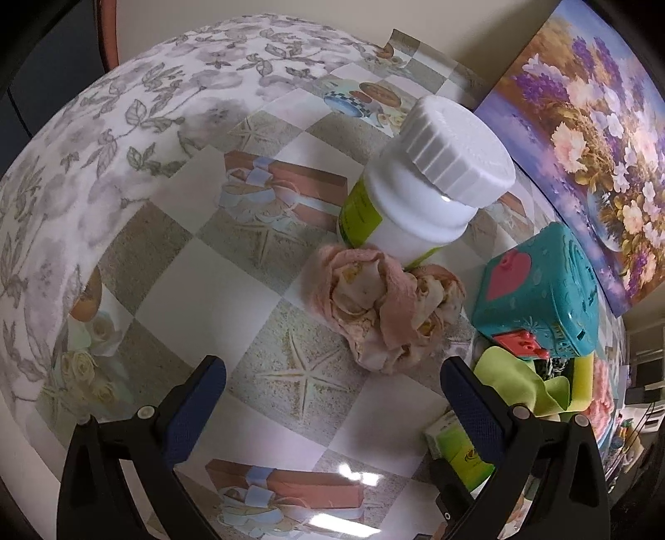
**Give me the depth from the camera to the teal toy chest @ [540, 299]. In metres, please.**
It's 0.111 metres away.

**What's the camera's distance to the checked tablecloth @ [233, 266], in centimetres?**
It's roughly 14.0 centimetres from the lens.

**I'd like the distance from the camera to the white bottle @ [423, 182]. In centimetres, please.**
That's 8.6 centimetres.

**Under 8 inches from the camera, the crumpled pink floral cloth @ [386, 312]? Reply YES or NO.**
YES

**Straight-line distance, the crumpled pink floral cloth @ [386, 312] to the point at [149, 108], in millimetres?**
approx 280 millimetres

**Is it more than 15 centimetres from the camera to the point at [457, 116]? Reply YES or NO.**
NO

